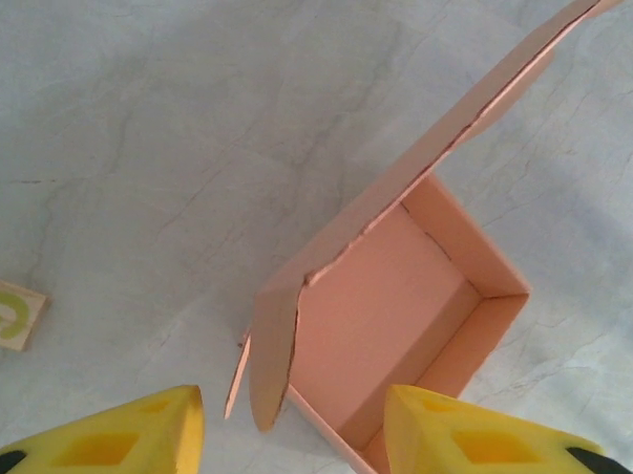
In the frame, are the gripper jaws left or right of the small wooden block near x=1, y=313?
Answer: right
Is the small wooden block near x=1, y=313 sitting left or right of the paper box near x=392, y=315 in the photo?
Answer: left
